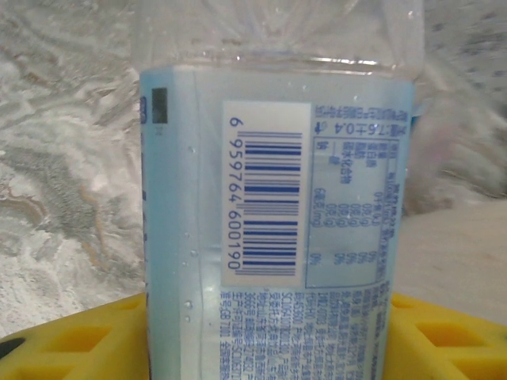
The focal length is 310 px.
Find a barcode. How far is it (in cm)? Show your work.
Location: (272, 205)
Edge pixels: (227, 193), (304, 195)
Apparent span = sqrt((304 - 227)^2 + (195 - 193)^2) = 77 px
Real span ≈ 1.3 cm
Distance from the camera = focal length * real span / apparent span = 310 * 1.3 / 77 = 5.2 cm
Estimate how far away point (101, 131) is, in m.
0.26
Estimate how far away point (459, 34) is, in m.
0.40
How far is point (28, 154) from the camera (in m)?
0.24
